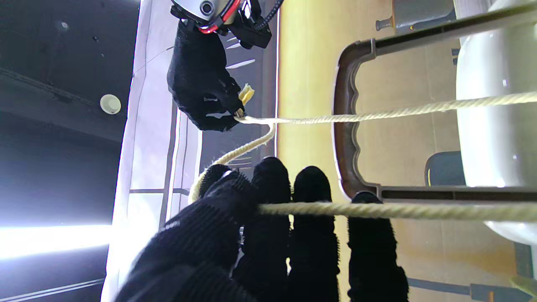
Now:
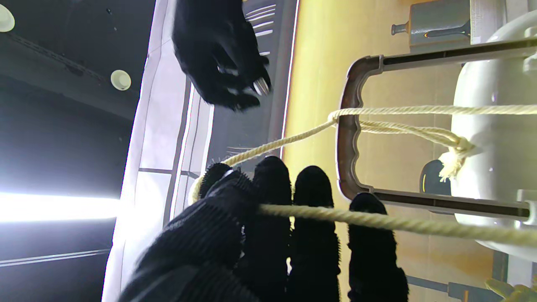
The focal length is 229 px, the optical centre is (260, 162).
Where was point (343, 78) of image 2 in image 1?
[332, 78]
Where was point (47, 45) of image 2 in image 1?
[34, 76]
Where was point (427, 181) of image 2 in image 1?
[432, 175]
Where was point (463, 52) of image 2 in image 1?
[464, 25]
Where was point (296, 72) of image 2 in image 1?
[284, 76]
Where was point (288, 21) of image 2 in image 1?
[271, 27]
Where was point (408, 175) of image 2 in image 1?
[411, 171]
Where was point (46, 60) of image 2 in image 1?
[34, 90]
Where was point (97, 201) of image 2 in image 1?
[92, 229]
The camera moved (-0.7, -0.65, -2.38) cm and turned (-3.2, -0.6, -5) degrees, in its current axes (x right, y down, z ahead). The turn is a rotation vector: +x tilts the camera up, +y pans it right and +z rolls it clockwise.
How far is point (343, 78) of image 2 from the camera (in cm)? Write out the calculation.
In image 1: (332, 78)
Lens distortion: small
Corrected for the turn = (332, 78) rotated by (3.2, 0.6, 5) degrees = (344, 70)
Parallax in y = 70 − 78 = -8 px, too small to triangulate
Depth by eye ≈ 44.4 cm
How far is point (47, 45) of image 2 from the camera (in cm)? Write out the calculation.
In image 1: (34, 76)
Lens distortion: small
Corrected for the turn = (34, 76) rotated by (3.2, 0.6, 5) degrees = (42, 42)
Parallax in x = 42 − 47 = -5 px, too small to triangulate
Depth by eye ≈ 143.9 cm
